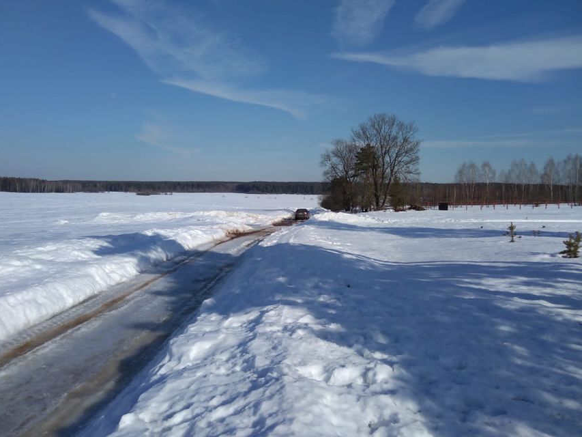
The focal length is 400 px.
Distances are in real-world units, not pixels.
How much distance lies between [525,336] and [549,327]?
1.49 ft

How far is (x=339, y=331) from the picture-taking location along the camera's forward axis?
20.7ft

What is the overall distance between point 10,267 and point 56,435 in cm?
888

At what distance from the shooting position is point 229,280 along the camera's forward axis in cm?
1108

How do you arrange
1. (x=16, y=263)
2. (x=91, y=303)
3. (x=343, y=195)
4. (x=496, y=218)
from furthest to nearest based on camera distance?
(x=343, y=195), (x=496, y=218), (x=16, y=263), (x=91, y=303)

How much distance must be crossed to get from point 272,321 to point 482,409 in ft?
11.9

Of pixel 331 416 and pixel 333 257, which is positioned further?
pixel 333 257

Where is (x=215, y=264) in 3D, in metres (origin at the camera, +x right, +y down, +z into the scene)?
(-2.74, 1.67, 14.41)

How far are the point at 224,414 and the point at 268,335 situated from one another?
2.26m

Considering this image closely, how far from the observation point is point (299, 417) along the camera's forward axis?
3.78 m

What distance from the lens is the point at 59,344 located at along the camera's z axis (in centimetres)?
655

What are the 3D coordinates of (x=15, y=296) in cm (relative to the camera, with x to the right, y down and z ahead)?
(-587, 166, 839)

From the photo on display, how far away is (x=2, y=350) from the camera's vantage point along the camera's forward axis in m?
6.35

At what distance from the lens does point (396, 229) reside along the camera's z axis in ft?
77.3

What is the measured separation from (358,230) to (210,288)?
14.4 meters

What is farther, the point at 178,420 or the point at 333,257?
the point at 333,257

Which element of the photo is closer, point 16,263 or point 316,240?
point 16,263

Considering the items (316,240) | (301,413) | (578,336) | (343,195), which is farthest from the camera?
(343,195)

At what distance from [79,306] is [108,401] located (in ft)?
16.4

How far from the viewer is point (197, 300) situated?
9412 mm

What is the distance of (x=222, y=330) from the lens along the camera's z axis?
21.9 ft

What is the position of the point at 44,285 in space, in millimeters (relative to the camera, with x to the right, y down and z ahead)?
(-5835, 1593, 9351)

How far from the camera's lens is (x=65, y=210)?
47.8 metres
